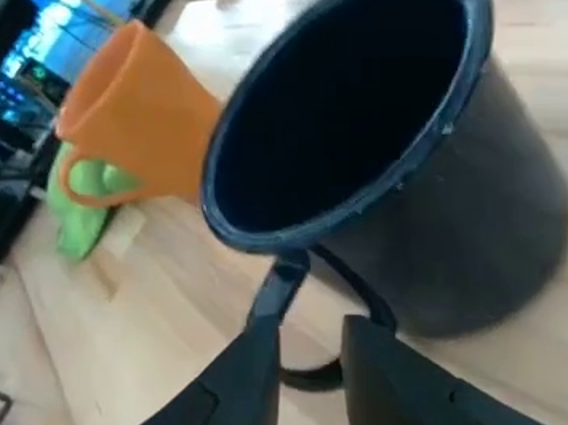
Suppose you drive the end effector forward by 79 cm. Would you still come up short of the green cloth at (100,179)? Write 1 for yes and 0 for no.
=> 0
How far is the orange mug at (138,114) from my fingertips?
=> The gap is 23.7 cm.
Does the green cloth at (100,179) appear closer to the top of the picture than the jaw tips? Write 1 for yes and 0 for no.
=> 1.
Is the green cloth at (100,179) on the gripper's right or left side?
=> Left, judging by the image.
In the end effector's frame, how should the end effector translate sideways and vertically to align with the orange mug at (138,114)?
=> In the tool frame, pointing the fingers straight at the orange mug at (138,114) calls for a shift of 8.8 cm to the left and 2.1 cm up.
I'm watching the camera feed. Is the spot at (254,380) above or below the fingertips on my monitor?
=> In the picture, the spot at (254,380) is below the fingertips.
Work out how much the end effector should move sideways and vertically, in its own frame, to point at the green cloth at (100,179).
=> Go 15.6 cm to the left and 4.7 cm down.
